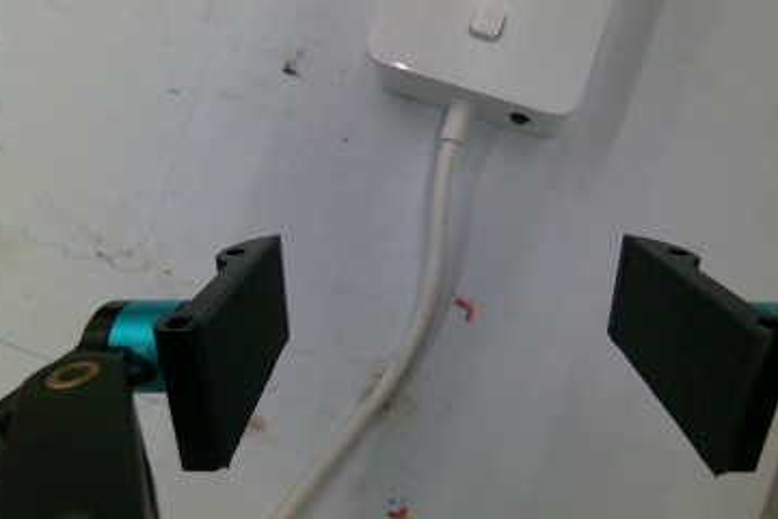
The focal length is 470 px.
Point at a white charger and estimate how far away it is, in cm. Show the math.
Position in the image: (502, 55)
Opposite edges: (377, 68), (591, 68)
Span in pixels = 591 − 377 = 214 px
True span ≈ 8.3 cm
Depth = focal length × true span / span in pixels = 470 × 8.3 / 214 = 18.2 cm
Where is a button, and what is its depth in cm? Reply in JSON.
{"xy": [487, 24], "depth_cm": 18.0}
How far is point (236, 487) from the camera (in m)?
0.22
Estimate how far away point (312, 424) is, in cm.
21.5
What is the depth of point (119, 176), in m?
0.23
